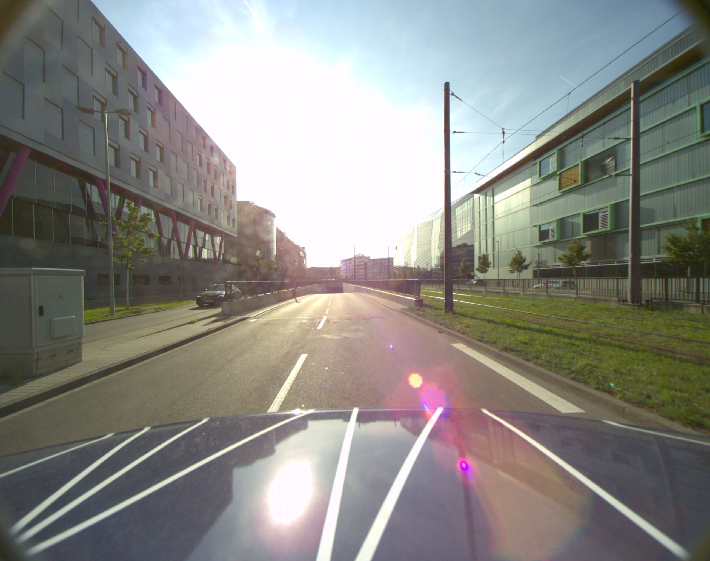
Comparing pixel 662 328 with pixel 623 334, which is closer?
pixel 623 334

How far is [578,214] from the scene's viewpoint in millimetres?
36196

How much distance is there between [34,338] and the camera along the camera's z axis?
408 centimetres

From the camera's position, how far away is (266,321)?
1134cm

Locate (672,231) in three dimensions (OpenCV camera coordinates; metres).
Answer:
(33.07, -5.41, 26.09)

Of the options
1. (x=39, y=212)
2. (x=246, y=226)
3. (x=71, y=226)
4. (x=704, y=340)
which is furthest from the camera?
(x=246, y=226)

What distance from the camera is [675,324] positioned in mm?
8015

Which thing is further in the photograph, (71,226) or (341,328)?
(71,226)

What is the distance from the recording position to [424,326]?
840cm

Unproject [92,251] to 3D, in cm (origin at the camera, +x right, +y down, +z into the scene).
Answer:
(-2444, -291, 2307)

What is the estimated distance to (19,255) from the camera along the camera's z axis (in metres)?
17.8

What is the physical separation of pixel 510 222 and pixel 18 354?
2376 inches

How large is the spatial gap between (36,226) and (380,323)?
95.2 ft

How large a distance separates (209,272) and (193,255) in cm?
372

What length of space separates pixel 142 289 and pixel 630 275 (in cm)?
4098

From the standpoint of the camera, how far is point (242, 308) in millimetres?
13497

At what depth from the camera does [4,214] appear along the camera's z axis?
17195mm

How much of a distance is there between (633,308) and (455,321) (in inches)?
328

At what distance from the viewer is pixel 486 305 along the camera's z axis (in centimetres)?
1388

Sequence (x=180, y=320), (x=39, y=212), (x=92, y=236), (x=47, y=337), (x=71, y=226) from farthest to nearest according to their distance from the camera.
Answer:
(x=92, y=236), (x=71, y=226), (x=39, y=212), (x=180, y=320), (x=47, y=337)

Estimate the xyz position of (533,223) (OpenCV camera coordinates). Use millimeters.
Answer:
(31589, -10623, 44550)

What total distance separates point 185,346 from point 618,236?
149 feet

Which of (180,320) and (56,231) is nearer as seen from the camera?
(180,320)
